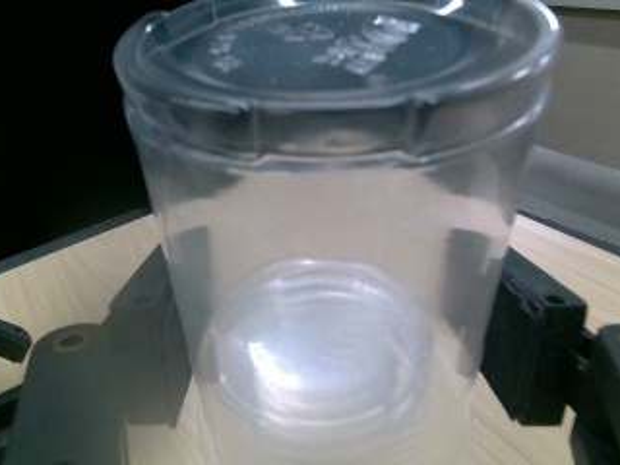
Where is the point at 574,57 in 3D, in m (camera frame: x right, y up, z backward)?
(0.838, 0.558, -1.365)

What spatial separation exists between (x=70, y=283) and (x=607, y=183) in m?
1.847

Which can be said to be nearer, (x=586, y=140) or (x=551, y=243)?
(x=551, y=243)

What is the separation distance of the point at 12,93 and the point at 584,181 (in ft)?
6.237

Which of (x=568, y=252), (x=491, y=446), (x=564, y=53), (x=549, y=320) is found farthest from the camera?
(x=564, y=53)

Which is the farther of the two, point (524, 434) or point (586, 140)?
point (586, 140)

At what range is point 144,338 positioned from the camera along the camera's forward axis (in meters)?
0.070

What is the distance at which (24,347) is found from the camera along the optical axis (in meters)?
0.253

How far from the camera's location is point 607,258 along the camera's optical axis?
0.389 m

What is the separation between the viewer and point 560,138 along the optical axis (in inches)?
59.74

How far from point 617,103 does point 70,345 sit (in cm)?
166.8

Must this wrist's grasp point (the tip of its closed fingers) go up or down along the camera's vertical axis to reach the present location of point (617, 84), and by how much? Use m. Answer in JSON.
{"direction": "up", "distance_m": 0.458}

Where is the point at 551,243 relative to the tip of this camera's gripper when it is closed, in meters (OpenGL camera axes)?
(0.225, -0.004, -0.296)

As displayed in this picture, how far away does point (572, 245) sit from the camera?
40.6 centimetres

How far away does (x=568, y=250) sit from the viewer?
399mm

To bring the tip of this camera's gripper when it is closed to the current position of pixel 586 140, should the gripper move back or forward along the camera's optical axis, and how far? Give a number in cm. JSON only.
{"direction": "forward", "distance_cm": 134.3}

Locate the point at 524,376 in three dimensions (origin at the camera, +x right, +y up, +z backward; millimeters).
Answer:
(38, -26, -77)

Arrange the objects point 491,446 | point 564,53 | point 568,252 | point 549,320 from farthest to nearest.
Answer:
point 564,53 → point 568,252 → point 491,446 → point 549,320

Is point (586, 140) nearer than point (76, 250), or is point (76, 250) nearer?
point (76, 250)

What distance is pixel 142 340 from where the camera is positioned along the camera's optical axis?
70 millimetres

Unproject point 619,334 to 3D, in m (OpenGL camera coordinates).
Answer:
(0.047, -0.016, -0.066)

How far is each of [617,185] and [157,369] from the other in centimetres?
192.1

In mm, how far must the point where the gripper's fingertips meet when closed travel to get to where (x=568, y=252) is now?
367

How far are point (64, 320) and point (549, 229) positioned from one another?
0.457 m

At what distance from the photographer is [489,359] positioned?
0.284 ft

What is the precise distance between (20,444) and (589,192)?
2.007m

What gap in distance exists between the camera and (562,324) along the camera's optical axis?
0.071 m
